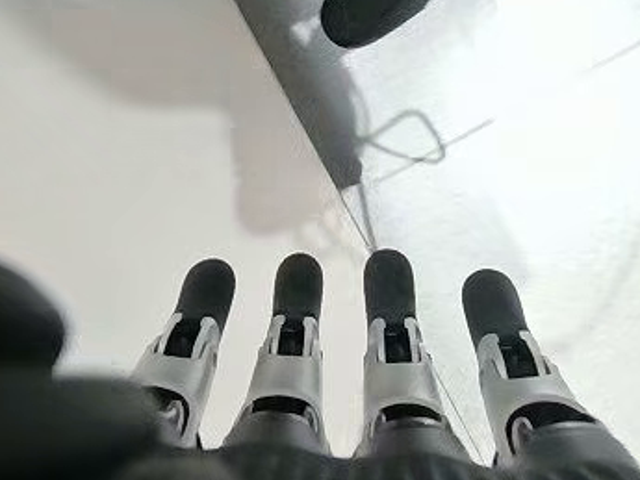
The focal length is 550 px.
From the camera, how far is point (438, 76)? 0.594 m
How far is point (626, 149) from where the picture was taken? 0.570 m
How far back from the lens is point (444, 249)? 0.625 m
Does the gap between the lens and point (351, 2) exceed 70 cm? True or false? false
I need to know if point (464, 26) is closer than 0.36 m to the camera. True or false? false
